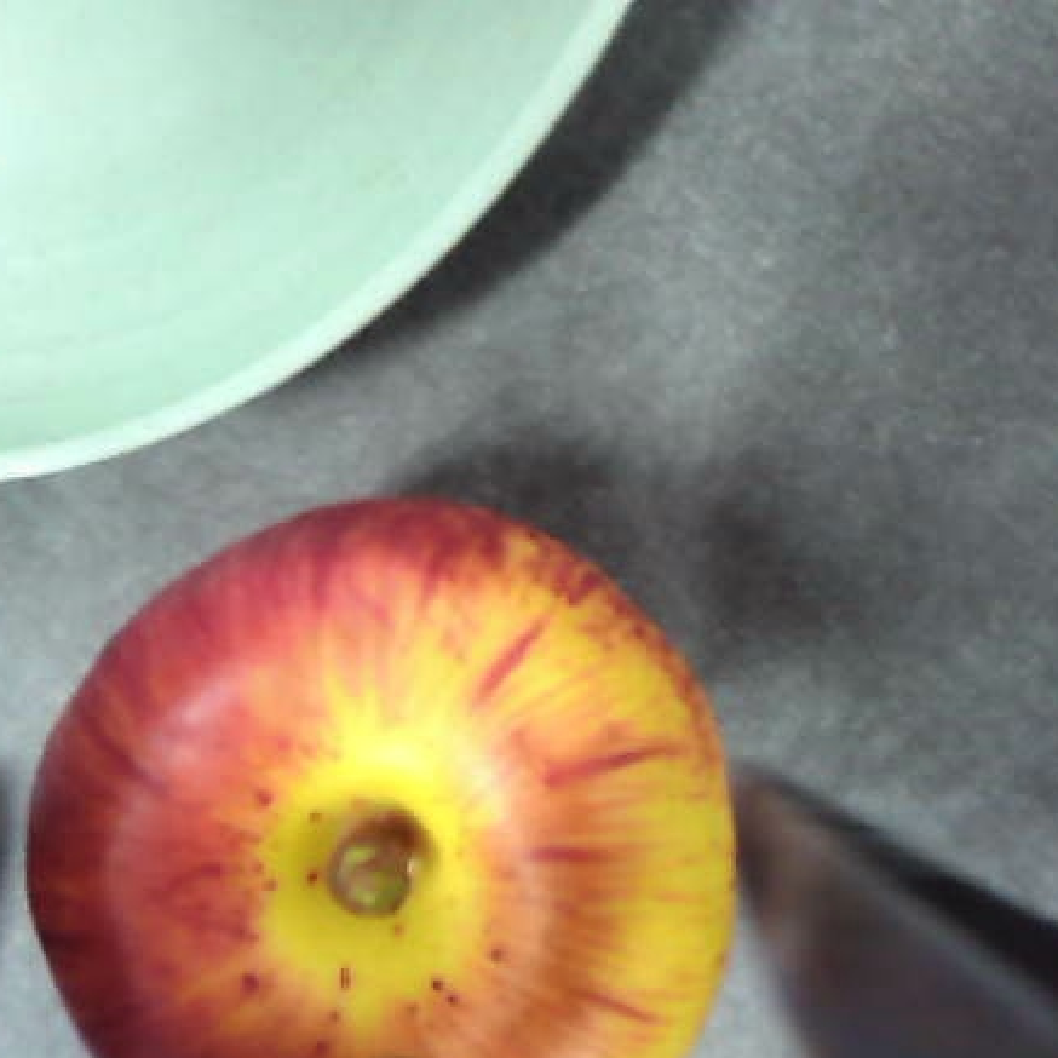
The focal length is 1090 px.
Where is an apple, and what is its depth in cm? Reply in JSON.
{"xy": [381, 797], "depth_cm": 9.8}
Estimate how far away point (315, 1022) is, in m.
0.10
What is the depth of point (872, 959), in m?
0.10
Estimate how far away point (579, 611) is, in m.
0.10
